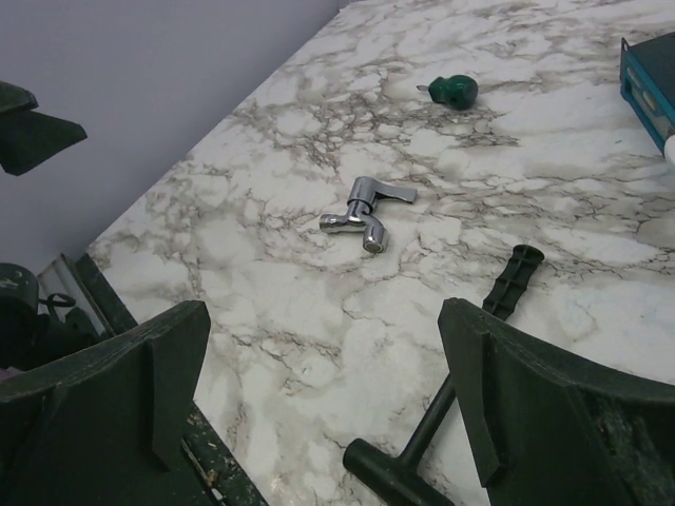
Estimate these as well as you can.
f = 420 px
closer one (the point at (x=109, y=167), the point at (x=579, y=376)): The point at (x=579, y=376).
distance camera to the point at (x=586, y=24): 467 millimeters.
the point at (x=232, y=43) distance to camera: 770 millimeters.
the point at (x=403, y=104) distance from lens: 529 millimeters.
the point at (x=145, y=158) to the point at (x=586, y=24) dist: 690 millimeters.
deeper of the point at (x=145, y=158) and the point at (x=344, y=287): The point at (x=145, y=158).
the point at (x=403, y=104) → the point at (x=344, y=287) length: 276 millimeters.
